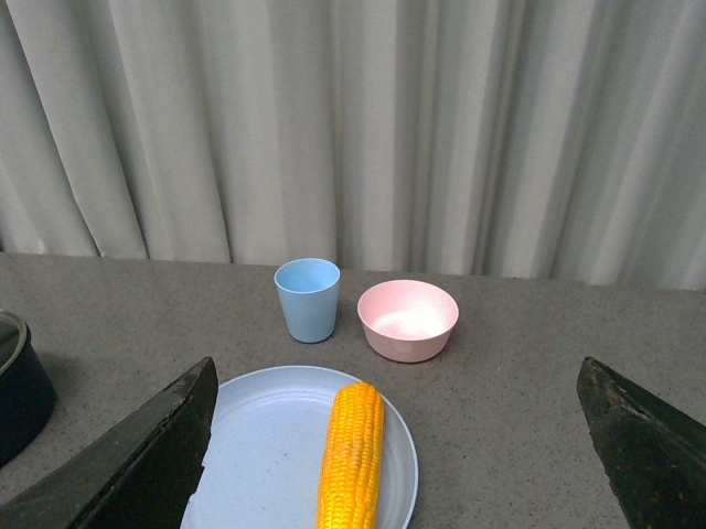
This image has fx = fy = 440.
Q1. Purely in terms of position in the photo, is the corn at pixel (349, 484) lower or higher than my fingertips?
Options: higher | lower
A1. lower

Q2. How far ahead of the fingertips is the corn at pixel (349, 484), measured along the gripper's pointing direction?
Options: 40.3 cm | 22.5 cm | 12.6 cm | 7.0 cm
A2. 12.6 cm

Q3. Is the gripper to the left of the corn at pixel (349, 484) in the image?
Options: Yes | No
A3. No

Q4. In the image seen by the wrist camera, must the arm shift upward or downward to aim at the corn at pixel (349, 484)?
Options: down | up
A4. down

